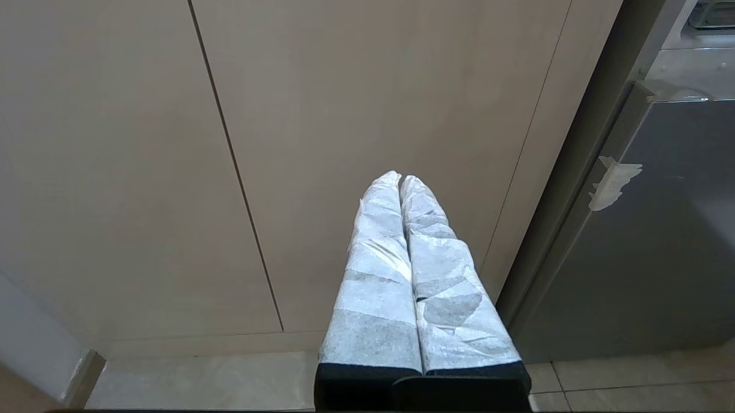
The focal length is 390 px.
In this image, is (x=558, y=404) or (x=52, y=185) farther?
(x=558, y=404)

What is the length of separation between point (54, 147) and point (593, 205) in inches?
31.63

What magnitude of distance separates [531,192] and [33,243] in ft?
2.913

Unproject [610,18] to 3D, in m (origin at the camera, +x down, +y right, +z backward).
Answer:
(-0.238, 0.308, -0.493)

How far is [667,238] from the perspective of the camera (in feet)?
2.207

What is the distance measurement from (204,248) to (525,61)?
0.619m

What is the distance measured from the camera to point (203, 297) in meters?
0.835

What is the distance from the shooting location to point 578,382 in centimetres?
99.1

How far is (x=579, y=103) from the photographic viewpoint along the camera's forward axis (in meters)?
0.575

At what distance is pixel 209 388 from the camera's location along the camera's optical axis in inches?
38.06

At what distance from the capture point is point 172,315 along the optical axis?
2.878 feet

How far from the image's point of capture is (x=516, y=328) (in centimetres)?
89.7

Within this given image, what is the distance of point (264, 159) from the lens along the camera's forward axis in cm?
59.5

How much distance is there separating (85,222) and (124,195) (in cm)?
10.3

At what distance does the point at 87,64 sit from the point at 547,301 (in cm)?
86.5

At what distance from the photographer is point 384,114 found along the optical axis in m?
0.560

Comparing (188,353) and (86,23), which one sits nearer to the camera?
(86,23)

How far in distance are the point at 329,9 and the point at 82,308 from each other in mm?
819

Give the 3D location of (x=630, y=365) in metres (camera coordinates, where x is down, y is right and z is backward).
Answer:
(0.420, 0.694, -1.018)

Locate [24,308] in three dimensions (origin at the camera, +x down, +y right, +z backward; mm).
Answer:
(208, -700, -779)

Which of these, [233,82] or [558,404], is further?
[558,404]
